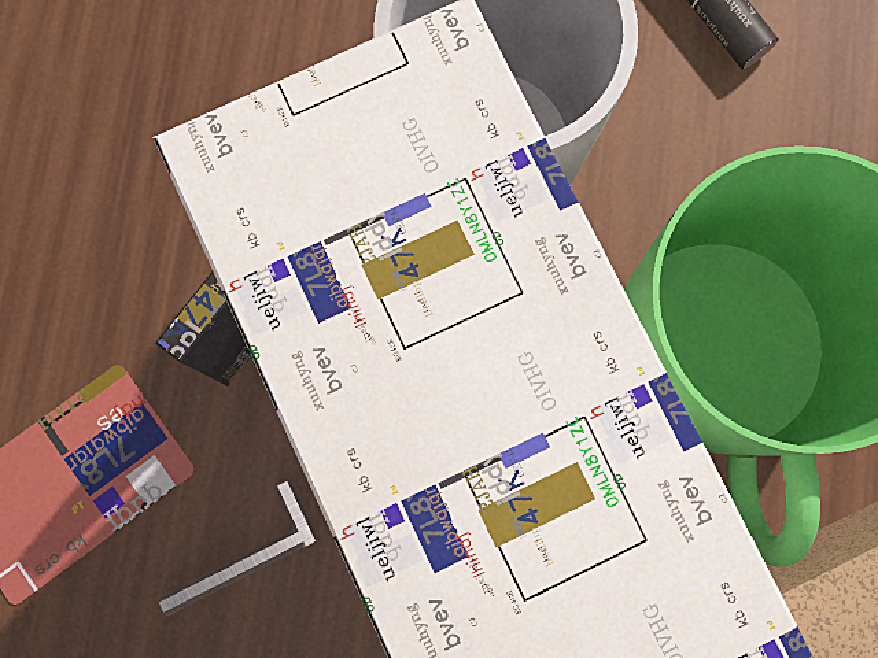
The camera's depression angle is 81°.
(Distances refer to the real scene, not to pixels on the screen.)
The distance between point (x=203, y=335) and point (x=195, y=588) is 11.1 centimeters.
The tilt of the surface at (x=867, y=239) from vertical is 2°.
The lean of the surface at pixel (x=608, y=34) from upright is 1°.
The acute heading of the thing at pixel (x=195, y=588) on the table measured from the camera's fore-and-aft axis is 64°.
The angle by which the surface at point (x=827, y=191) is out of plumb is 1°.
